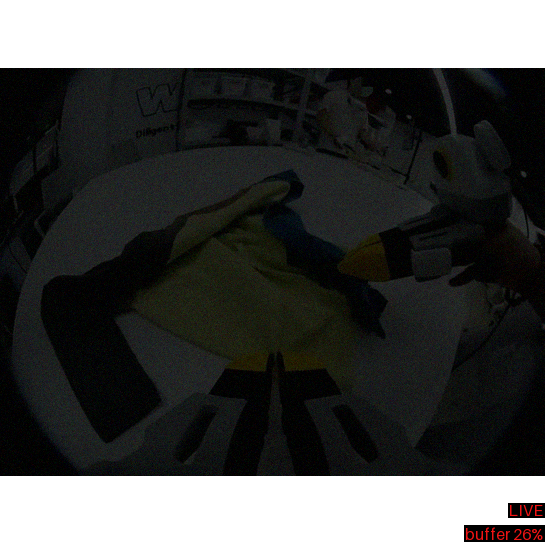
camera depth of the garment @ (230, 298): 15 cm
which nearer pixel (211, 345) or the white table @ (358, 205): pixel (211, 345)
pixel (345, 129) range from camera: 105 cm
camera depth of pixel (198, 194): 31 cm
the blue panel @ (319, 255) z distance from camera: 18 cm
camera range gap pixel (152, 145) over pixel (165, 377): 136 cm
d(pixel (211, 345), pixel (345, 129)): 165 cm
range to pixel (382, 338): 15 cm
